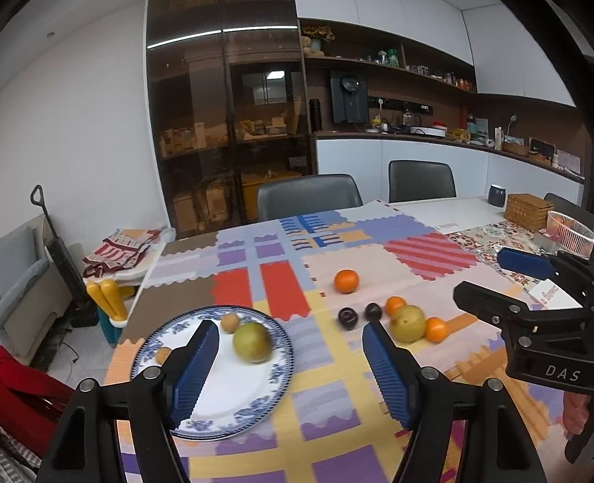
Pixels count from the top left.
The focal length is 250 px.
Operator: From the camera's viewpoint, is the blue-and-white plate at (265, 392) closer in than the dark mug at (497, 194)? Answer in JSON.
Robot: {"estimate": true}
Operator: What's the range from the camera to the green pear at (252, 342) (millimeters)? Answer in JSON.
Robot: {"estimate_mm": 254}
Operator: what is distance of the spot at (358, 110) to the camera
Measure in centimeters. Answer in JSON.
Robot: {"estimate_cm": 148.9}
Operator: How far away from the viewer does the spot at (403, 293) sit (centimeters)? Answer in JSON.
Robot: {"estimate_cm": 37.5}
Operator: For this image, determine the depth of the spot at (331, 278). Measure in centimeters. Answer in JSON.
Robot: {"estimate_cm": 43.6}
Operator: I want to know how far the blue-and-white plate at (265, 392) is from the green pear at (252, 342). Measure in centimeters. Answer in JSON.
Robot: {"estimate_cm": 5.8}
